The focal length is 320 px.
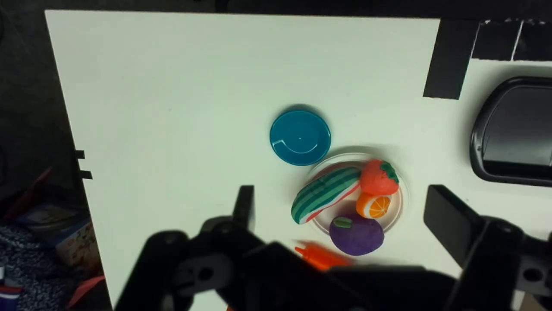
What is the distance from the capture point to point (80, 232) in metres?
1.024

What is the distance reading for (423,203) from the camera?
0.539m

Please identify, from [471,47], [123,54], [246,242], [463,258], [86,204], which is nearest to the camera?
[246,242]

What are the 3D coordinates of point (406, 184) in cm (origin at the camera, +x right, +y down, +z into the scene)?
(20.9, 4.5, 51.5)

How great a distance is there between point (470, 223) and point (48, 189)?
1365mm

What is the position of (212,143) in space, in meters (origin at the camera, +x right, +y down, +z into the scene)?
(-0.114, -0.024, 0.555)

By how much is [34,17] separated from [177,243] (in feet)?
5.441

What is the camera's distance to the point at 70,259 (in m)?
1.006

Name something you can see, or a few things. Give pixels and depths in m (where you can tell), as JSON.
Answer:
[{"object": "plate", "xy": [335, 211]}, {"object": "black tray", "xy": [517, 129], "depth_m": 0.460}]

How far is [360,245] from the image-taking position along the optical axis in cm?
51.2

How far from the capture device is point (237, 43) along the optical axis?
48.3 cm

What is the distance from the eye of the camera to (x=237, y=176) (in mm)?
574

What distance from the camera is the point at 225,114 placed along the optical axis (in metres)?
0.529

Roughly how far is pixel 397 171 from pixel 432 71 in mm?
163

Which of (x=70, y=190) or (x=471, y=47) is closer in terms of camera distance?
(x=471, y=47)

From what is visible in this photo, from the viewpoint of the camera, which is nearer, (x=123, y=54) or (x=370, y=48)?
(x=370, y=48)

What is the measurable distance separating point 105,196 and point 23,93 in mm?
1203

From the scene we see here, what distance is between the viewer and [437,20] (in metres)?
0.432
